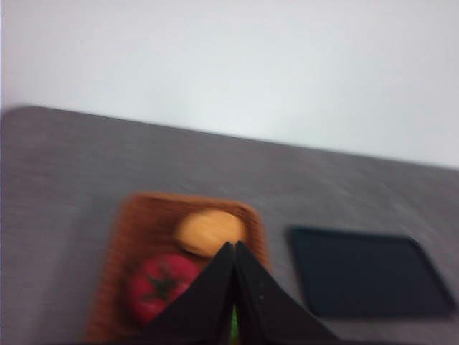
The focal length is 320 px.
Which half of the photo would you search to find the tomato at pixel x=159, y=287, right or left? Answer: left
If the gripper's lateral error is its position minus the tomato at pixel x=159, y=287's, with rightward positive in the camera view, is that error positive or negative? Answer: positive
